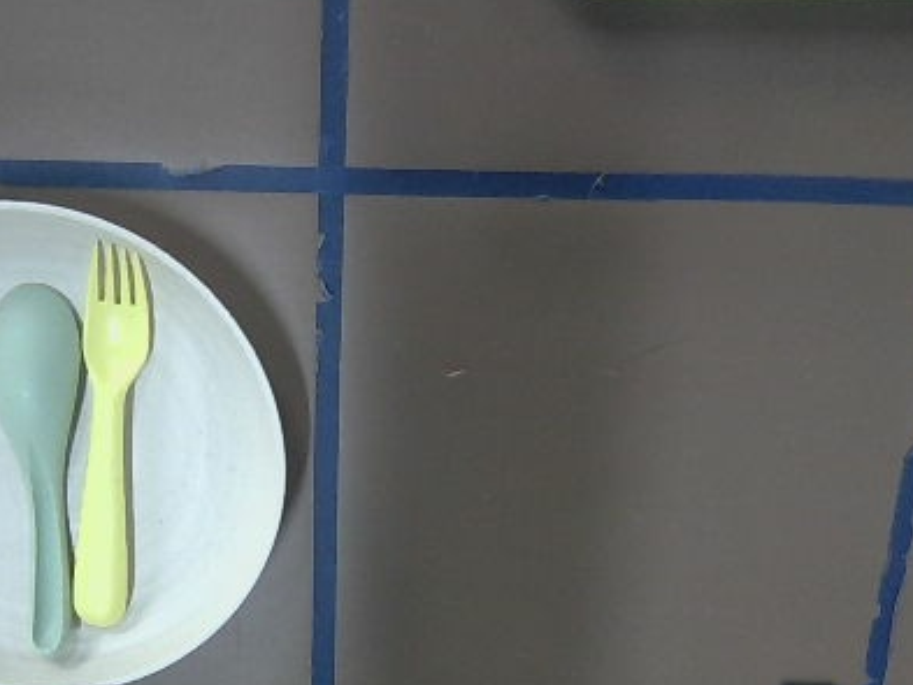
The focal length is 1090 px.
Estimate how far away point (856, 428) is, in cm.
43.6
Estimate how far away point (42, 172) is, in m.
0.41
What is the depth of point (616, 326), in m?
0.42
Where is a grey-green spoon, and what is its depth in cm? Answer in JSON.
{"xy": [31, 330], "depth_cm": 42.1}
